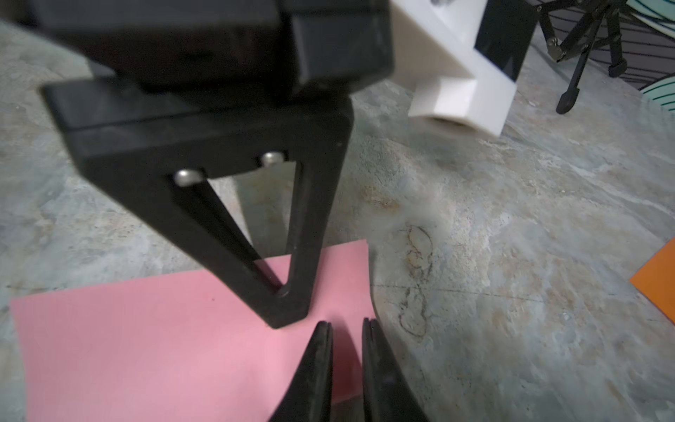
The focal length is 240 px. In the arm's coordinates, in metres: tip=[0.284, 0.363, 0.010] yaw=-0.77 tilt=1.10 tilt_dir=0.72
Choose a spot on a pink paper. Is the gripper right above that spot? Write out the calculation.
Pink paper: at (151, 349)
Where the gripper would land: (342, 345)
Gap right in the picture ≈ -0.075 m
Gap up in the picture ≈ -0.003 m
Picture right, in the arm's axes = (cos(yaw), sin(yaw)) = (cos(-0.77), sin(-0.77)) = (0.718, -0.696)
Picture up, in the arm's axes = (-sin(yaw), cos(yaw)) = (0.696, 0.718)
Move = gap right × picture right + gap up × picture up = -0.075 × (0.718, -0.696) + (-0.003) × (0.696, 0.718) = (-0.056, 0.050) m
New position = tip + move = (0.284, 0.363) + (-0.056, 0.050) = (0.228, 0.413) m
Distance to move = √((-0.056)² + 0.050²) = 0.075 m
Lined up (within 0.02 m)? 0.075 ≥ 0.02, so no
